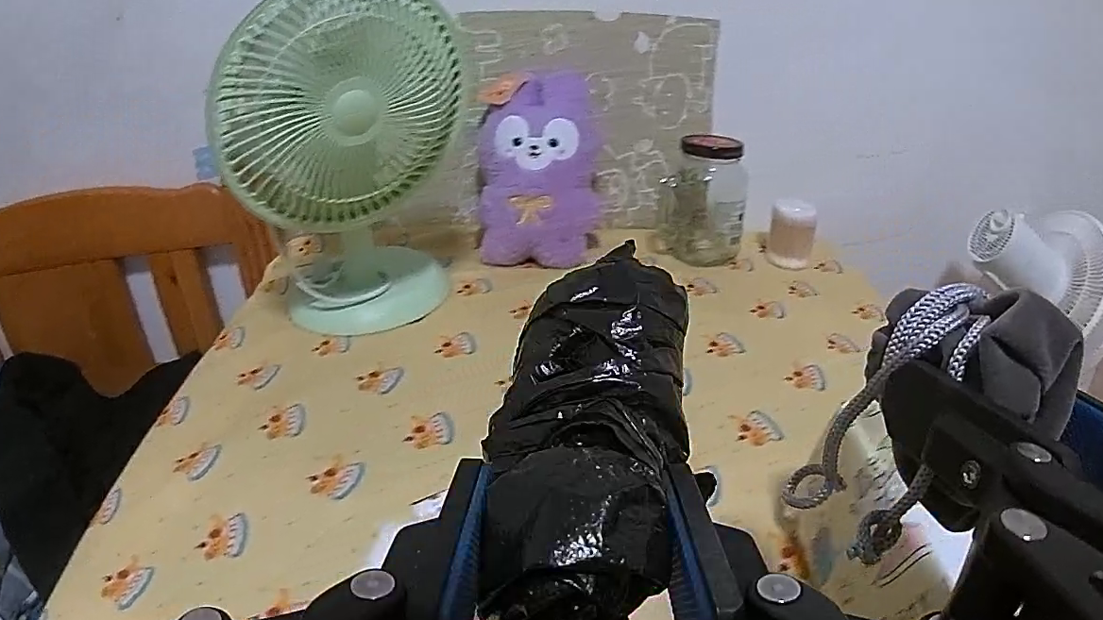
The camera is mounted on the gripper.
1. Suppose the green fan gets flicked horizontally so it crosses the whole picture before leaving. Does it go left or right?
Right.
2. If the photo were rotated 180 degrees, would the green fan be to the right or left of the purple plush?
Right.
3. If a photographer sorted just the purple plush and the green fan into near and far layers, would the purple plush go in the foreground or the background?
The background.
